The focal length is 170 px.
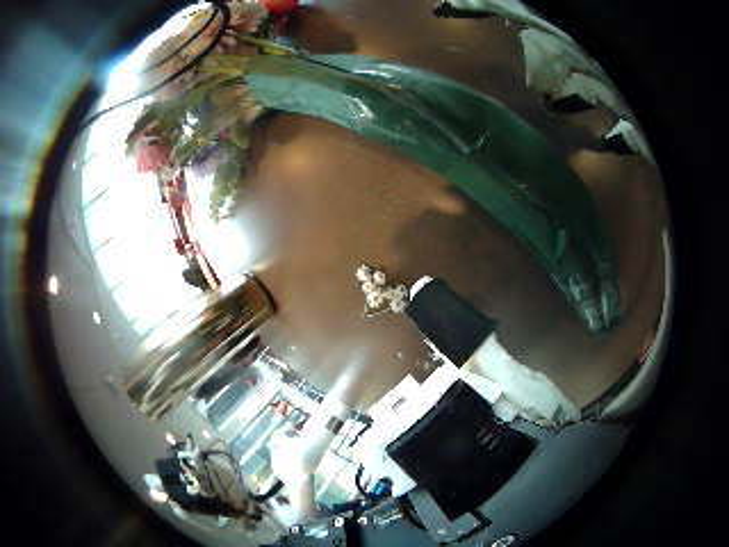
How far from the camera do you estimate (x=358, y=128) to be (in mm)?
62

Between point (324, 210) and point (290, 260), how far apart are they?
0.084 m

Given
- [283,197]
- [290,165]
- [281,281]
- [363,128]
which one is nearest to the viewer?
[363,128]

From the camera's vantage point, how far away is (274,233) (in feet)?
0.579

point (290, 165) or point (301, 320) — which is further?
point (301, 320)

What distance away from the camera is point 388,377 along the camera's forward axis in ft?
0.674

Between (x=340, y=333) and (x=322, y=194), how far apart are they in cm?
16.0

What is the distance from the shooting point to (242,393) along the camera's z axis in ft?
11.498

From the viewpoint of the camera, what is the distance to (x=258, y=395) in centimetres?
352.6

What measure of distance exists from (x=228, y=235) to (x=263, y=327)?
16.8 cm

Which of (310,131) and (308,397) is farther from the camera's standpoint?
(308,397)

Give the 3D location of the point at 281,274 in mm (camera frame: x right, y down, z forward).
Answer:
(-101, 7, 210)

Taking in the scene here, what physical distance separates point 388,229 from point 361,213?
0.072 feet

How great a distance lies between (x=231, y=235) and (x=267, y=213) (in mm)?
142

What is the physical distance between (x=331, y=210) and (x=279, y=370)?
219.66 inches

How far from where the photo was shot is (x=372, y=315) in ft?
0.520

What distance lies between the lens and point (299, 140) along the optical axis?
107 millimetres

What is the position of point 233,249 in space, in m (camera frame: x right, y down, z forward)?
(-0.226, -0.035, 0.265)

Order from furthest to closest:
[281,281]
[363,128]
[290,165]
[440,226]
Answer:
[281,281] → [290,165] → [440,226] → [363,128]

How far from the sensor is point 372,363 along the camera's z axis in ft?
0.673

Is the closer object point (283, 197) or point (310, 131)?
point (310, 131)

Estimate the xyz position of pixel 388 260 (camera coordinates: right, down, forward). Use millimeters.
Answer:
(21, -6, 122)

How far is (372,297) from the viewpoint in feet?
0.389
